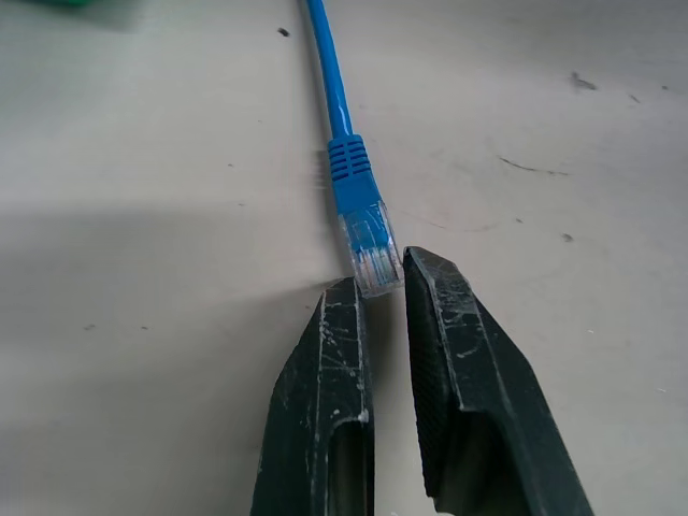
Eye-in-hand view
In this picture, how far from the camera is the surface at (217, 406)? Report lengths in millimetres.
Somewhere near 91mm.
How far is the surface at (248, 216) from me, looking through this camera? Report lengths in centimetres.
Close to 10.7cm.
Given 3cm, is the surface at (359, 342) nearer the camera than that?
No
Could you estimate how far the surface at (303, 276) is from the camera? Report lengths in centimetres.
10.3cm.
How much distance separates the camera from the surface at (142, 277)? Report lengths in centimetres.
10.0cm from the camera.
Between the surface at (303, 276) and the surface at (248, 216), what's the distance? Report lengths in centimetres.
That's roughly 2.1cm.
